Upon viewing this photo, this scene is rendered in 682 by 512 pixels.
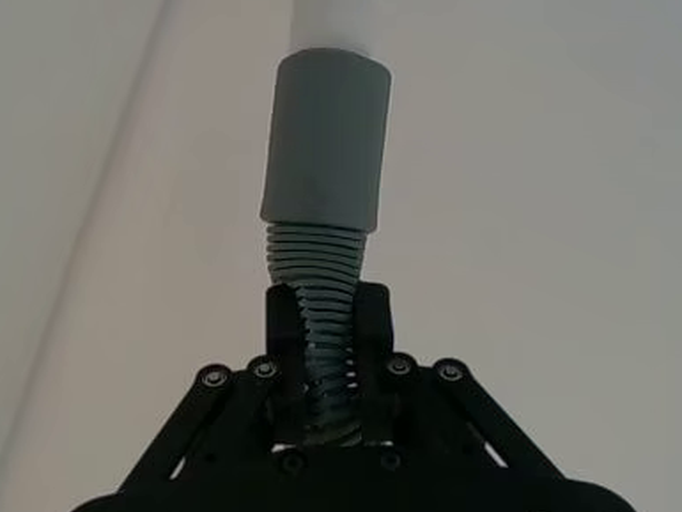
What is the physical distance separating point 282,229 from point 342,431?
0.157 feet

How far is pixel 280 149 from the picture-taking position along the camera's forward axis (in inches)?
6.60

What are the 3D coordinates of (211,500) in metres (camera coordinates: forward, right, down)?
(0.109, -0.020, 0.037)

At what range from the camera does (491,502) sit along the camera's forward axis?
11.1cm

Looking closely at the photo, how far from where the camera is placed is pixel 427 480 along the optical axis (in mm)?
114

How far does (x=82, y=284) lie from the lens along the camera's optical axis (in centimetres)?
49.6

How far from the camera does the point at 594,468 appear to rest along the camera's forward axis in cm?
45.4

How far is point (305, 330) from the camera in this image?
16.1cm

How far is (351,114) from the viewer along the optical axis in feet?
0.551

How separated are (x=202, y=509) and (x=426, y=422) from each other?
0.054 metres

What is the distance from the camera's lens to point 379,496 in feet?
0.363

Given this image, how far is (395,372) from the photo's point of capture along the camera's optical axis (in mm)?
156

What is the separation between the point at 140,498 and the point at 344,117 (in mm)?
97

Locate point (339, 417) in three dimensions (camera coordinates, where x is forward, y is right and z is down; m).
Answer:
(0.156, -0.001, 0.035)

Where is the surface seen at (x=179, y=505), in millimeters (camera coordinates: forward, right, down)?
(108, -25, 38)

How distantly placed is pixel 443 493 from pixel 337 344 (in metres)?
0.056
